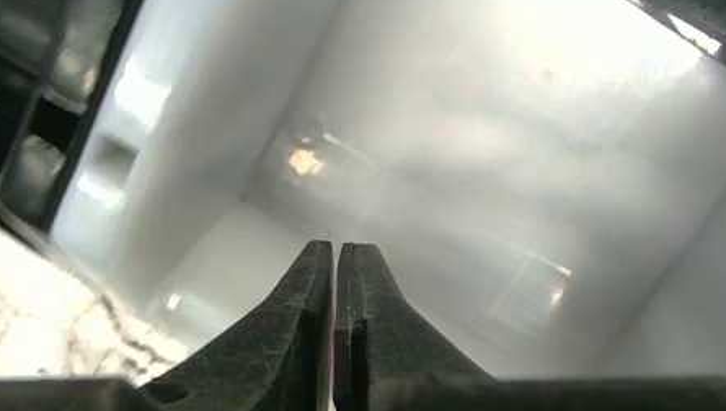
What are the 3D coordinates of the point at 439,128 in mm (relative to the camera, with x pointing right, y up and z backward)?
(18, 19, -169)

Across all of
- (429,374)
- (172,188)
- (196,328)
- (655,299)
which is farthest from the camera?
(655,299)

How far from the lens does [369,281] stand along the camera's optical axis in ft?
0.390

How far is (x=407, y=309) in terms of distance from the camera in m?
0.106

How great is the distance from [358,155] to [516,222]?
1.65 inches

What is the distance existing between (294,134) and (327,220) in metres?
0.024

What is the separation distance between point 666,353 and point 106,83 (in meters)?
0.124

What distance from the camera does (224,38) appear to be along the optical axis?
3.85 inches

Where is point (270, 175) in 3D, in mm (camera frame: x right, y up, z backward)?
(-24, 8, -180)

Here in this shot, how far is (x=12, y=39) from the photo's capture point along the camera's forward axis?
18.1 centimetres

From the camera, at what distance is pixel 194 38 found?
9.2 cm

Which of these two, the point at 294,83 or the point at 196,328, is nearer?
the point at 196,328

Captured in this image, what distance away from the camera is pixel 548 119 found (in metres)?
0.163

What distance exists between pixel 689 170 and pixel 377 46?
0.077 meters

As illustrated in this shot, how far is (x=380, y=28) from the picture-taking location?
0.164 metres

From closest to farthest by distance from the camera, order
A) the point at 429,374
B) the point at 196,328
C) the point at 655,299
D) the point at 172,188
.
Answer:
the point at 429,374
the point at 172,188
the point at 196,328
the point at 655,299

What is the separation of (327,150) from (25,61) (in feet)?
0.271

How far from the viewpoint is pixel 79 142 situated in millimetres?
100

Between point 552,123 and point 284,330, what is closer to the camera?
point 284,330

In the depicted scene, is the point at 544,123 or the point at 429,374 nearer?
the point at 429,374

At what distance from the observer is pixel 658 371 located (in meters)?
0.151

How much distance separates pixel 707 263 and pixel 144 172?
11.9cm

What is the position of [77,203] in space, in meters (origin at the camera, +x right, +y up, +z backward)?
(-0.042, 0.000, -0.104)
